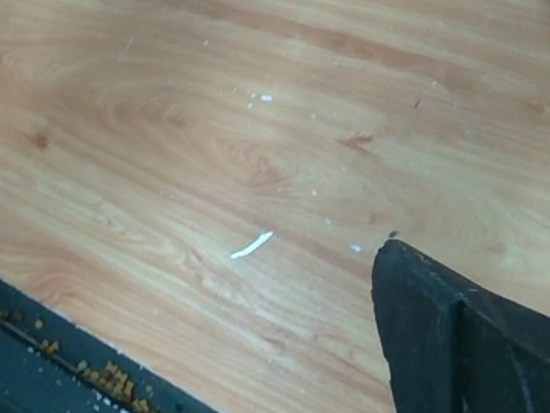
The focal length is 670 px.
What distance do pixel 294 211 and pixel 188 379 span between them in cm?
13.7

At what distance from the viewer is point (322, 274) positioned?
1.483 feet

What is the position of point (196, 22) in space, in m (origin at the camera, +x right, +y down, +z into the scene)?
(-0.063, -0.144, 0.514)

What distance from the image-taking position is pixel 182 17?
20.42 inches

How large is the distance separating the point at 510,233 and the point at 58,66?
37.3cm

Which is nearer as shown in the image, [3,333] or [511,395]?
[511,395]

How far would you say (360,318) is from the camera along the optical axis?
440 millimetres

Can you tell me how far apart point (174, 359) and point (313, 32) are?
253 millimetres

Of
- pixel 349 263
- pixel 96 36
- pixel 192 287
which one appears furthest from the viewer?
pixel 96 36

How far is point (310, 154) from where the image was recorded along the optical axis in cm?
46.8

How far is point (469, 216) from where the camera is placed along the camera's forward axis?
16.94 inches

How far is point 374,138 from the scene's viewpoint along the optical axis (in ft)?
1.50

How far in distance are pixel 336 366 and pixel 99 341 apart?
0.611 ft

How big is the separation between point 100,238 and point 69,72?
147 mm

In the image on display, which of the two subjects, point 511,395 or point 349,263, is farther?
point 349,263

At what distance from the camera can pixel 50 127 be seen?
53.9cm

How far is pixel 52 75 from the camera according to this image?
54.9 centimetres

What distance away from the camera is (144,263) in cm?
49.3

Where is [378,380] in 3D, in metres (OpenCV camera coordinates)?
(0.062, 0.107, 0.430)

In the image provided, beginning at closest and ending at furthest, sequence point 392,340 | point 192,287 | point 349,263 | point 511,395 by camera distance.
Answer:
1. point 511,395
2. point 392,340
3. point 349,263
4. point 192,287

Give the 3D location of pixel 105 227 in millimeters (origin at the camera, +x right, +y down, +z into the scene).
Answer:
(-132, 16, 508)

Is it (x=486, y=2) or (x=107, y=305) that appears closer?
(x=486, y=2)

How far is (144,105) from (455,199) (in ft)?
0.79
